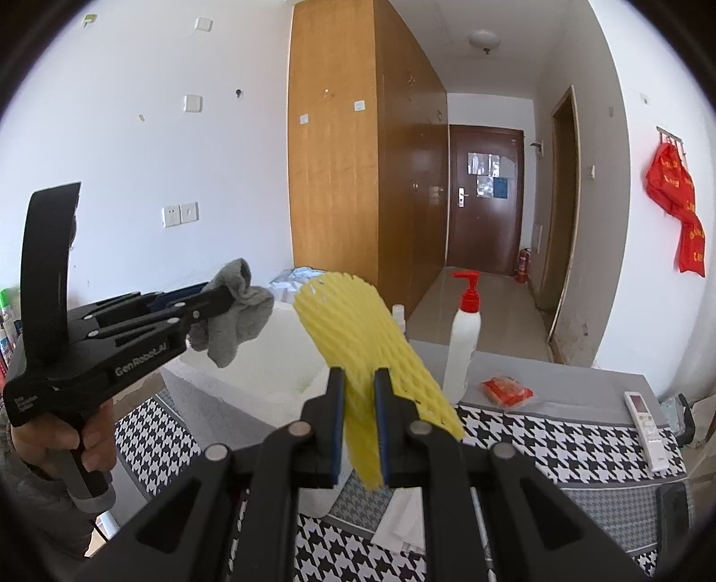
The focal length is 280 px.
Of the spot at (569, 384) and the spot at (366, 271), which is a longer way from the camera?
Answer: spot at (366, 271)
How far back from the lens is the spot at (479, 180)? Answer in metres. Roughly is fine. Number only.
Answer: 3.1
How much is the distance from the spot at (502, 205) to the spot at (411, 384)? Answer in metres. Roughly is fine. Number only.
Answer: 3.8
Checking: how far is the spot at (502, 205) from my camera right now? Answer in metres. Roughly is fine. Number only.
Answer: 3.1
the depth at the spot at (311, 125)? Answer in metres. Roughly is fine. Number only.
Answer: 1.3
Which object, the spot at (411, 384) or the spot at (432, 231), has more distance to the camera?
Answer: spot at (432, 231)
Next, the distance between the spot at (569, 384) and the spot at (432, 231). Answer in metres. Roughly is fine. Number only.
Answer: 2.5
